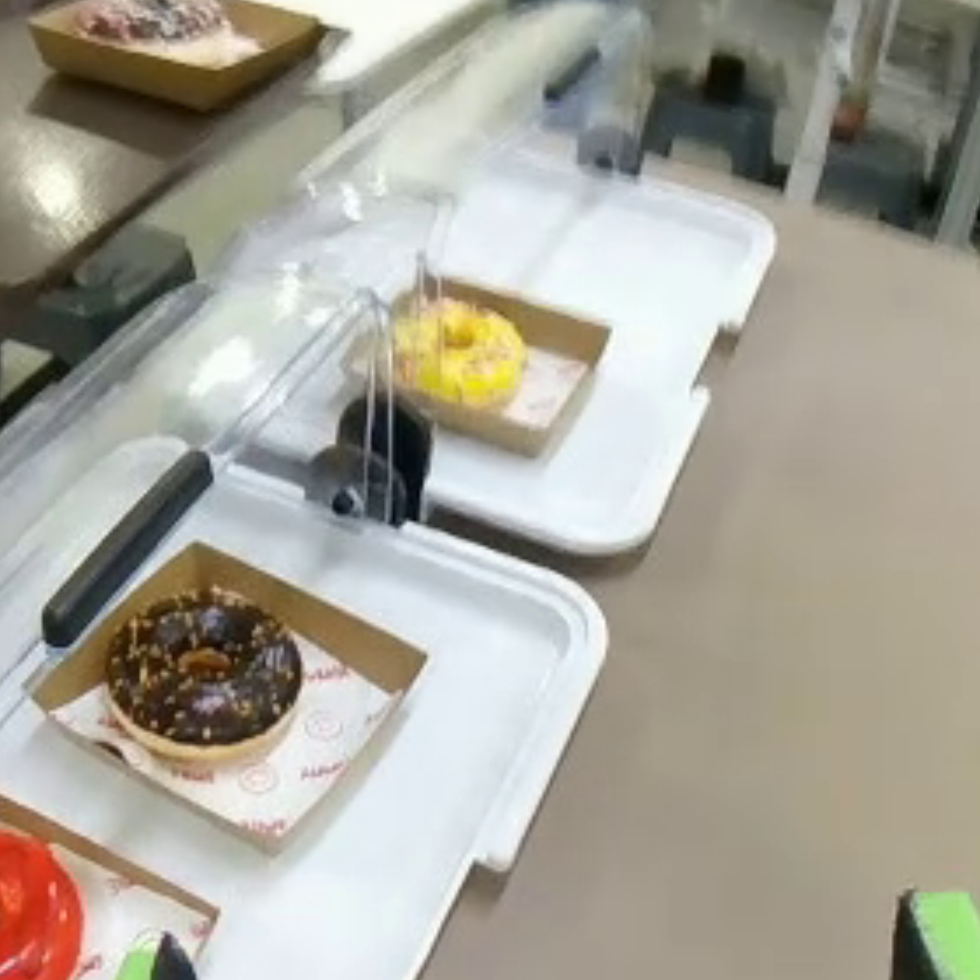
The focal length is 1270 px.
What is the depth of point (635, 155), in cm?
100.1
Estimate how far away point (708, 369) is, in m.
0.855
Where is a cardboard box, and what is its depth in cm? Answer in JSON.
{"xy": [264, 799], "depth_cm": 55.6}
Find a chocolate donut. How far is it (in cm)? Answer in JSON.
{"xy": [201, 677], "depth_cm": 57.7}
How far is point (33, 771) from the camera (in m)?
0.559
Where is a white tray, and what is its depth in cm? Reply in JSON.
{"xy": [323, 932], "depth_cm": 51.8}
